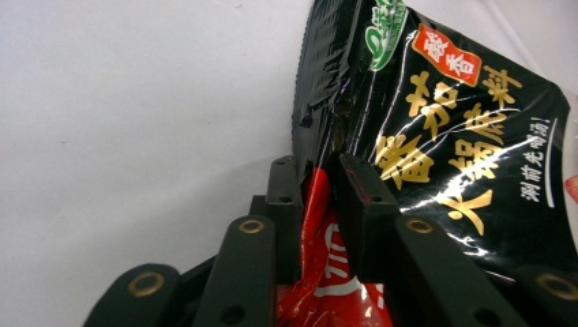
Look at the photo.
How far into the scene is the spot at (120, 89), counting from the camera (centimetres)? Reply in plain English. The distance between the lens and the spot at (120, 89) is 11.6 centimetres.
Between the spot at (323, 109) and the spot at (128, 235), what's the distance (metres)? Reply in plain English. Taking depth into account, the spot at (323, 109) and the spot at (128, 235) are 0.079 metres apart.
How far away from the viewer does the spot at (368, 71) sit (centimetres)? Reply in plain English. The camera sees the spot at (368, 71) at a depth of 10.0 centimetres.
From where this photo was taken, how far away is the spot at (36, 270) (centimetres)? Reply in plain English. From where the picture was taken, the spot at (36, 270) is about 9.4 centimetres away.
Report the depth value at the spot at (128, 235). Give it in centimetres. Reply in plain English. Along the camera's viewing axis, the spot at (128, 235) is 10.3 centimetres out.
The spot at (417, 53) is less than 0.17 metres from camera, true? yes
